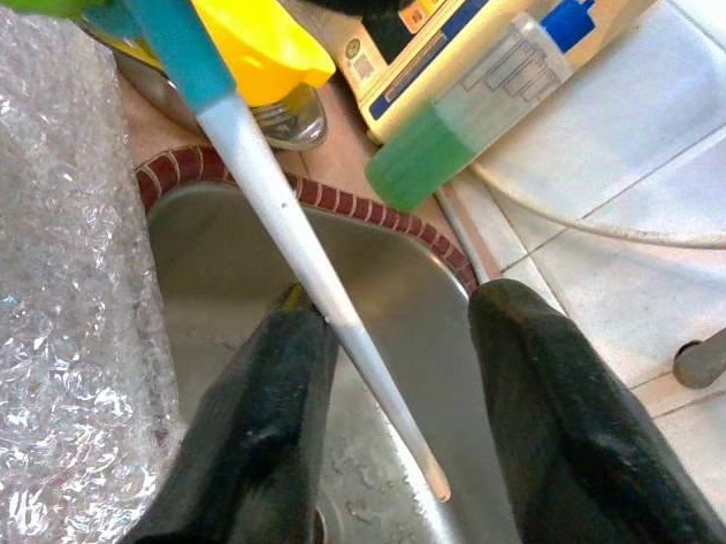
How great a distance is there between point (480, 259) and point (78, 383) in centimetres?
41.6

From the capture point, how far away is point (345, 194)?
35.7cm

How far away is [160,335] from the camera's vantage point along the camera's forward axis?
0.506 ft

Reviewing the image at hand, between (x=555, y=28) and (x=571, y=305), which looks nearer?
(x=555, y=28)

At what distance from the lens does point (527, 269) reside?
1.603 feet

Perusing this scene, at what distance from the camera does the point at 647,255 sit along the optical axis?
0.422 m

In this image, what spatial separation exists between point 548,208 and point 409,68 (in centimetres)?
20.6

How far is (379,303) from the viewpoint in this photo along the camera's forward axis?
453mm

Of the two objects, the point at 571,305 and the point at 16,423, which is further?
the point at 571,305

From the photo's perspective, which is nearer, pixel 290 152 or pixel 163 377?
pixel 163 377

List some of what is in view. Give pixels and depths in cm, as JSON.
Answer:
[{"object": "long teal-and-white handle", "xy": [283, 216], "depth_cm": 7.2}]

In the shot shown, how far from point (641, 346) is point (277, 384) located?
1.460ft

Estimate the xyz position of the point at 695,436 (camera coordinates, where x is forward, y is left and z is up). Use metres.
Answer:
(0.386, -0.280, -0.138)

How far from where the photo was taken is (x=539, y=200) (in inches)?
19.25

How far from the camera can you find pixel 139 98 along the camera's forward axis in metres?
0.245

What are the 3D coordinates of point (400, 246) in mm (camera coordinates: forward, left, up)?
(422, -35, 23)

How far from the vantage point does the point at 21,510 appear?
0.344 feet

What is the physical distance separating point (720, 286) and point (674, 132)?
0.477ft
